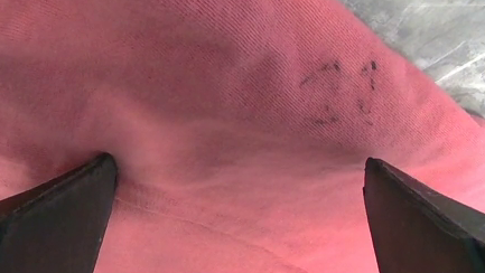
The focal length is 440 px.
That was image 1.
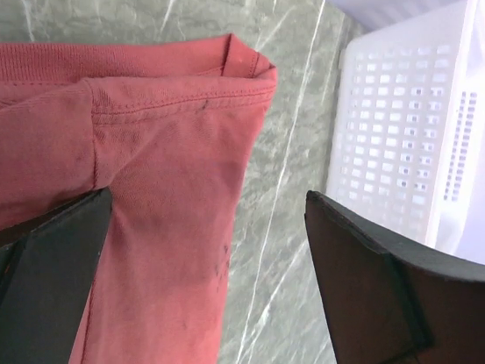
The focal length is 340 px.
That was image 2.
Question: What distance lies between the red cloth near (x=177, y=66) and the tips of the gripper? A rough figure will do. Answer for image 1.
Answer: 4 cm from the fingertips.

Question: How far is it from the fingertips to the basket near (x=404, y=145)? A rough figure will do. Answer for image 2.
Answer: 19 cm.

